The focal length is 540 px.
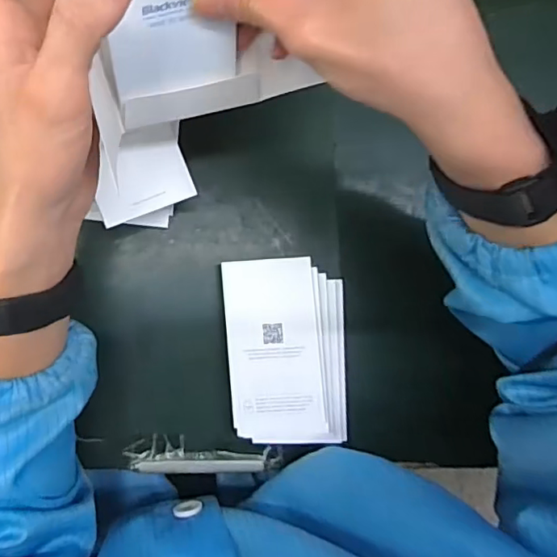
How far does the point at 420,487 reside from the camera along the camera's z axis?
0.34 metres

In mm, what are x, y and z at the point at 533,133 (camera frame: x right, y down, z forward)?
(107, -65, 262)

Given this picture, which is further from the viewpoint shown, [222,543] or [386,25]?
[222,543]

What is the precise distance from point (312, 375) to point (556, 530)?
15.8 centimetres

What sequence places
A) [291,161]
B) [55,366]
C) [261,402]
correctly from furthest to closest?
[291,161] → [261,402] → [55,366]

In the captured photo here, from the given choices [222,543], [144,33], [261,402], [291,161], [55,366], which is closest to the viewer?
[144,33]

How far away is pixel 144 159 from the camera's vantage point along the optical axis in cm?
34.8

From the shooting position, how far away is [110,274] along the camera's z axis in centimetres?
40.1

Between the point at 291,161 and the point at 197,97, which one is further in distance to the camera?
the point at 291,161

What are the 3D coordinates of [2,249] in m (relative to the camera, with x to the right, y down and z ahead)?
(-0.125, -0.013, 0.222)

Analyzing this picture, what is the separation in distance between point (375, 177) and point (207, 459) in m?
0.25

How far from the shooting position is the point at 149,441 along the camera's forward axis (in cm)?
40.9

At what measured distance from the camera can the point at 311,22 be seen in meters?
0.22

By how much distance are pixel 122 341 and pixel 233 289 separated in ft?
0.32

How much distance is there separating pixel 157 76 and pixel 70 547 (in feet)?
0.97

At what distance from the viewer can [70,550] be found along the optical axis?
0.34 meters

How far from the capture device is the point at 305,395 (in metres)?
0.42

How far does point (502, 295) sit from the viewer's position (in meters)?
0.31

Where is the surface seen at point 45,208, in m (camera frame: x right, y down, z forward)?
(-0.103, -0.031, 0.220)

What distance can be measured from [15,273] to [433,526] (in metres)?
0.25

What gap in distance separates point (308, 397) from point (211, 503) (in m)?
0.10

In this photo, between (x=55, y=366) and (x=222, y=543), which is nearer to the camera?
(x=55, y=366)

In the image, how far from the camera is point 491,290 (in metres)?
0.31
